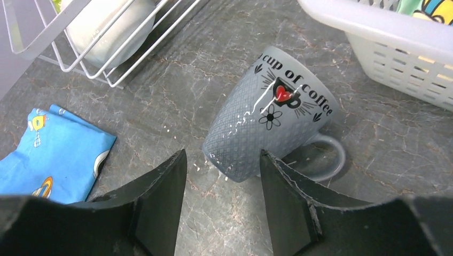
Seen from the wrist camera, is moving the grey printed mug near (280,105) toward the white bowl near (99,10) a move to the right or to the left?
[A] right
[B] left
[B] left
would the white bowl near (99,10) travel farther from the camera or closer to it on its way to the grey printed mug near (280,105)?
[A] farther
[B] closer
[B] closer
